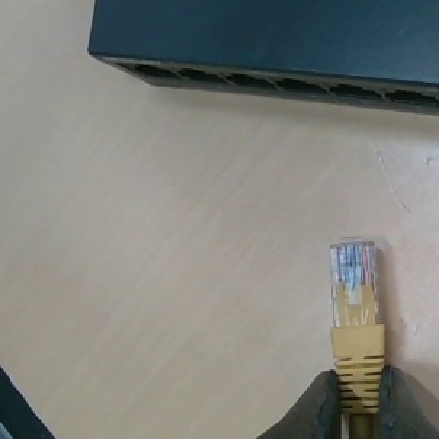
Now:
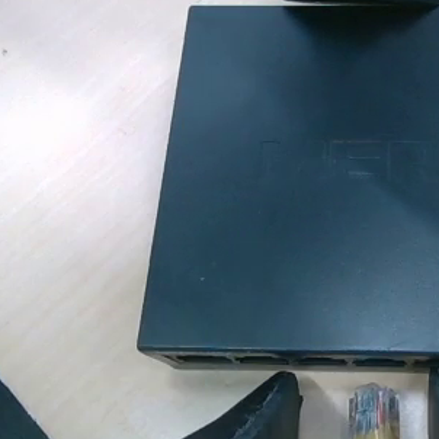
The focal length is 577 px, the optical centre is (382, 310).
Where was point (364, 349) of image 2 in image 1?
moved
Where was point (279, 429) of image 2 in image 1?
on the gripper
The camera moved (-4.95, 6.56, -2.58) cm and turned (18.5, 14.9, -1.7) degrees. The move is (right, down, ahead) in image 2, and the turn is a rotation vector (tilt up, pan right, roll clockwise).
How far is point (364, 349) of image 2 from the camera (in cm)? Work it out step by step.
Match in image 1: it moved, so can't triangulate
Depth ≈ 13.2 cm
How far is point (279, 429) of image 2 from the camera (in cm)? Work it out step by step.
Match in image 1: it moves with the camera, so can't triangulate
Depth ≈ 11.9 cm
